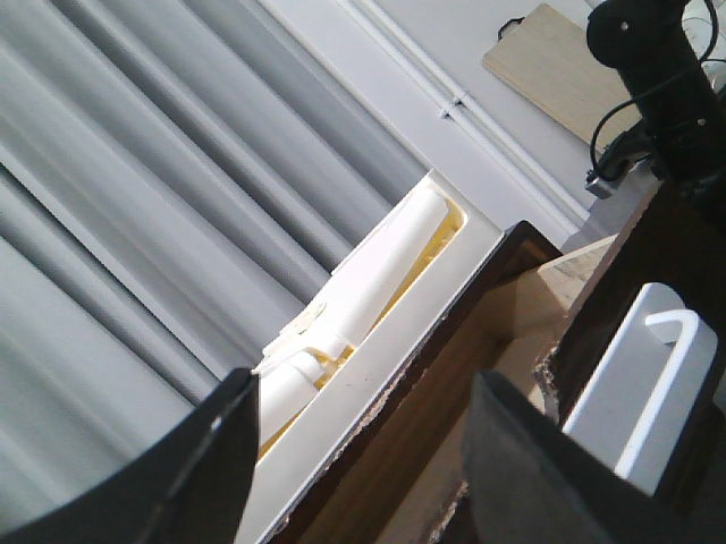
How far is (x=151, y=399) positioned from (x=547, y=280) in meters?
0.59

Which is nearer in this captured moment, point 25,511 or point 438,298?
point 438,298

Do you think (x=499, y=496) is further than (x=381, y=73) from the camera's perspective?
No

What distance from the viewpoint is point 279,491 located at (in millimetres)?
295

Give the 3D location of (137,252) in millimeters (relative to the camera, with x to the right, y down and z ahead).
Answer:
(-346, 4, 862)

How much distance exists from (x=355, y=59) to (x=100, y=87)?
484 millimetres

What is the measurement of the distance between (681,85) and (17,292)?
2.675ft

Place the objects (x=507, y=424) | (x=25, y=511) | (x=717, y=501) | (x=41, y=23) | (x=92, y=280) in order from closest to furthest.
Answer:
(x=507, y=424), (x=717, y=501), (x=25, y=511), (x=92, y=280), (x=41, y=23)

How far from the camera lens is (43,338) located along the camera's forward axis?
76.7 centimetres

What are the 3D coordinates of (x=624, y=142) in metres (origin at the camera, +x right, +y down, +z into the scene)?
(0.250, -0.103, 0.540)

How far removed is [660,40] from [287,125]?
0.67 meters

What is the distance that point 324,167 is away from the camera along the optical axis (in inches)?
39.82

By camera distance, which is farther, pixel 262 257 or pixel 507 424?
pixel 262 257

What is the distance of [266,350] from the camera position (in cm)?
48.1

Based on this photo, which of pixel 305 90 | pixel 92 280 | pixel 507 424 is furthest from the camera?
pixel 305 90

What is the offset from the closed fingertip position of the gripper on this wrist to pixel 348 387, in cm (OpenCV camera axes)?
(-0.8, 4.7, 21.0)

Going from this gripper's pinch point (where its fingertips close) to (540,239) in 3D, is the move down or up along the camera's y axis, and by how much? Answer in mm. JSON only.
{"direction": "up", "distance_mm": 40}

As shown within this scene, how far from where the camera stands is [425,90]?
3.803 feet

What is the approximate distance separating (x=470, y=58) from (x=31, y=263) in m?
0.94

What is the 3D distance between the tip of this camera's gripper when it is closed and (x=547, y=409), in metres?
0.15

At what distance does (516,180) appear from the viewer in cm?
113.5

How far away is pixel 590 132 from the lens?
121.9cm

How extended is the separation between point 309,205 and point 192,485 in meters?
0.92

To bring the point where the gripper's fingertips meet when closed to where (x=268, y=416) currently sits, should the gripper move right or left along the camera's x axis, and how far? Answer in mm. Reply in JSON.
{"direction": "left", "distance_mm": 52}

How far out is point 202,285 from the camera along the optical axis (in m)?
0.87

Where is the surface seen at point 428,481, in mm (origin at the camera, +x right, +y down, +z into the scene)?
(48, 172, 418)

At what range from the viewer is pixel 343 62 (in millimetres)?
1128
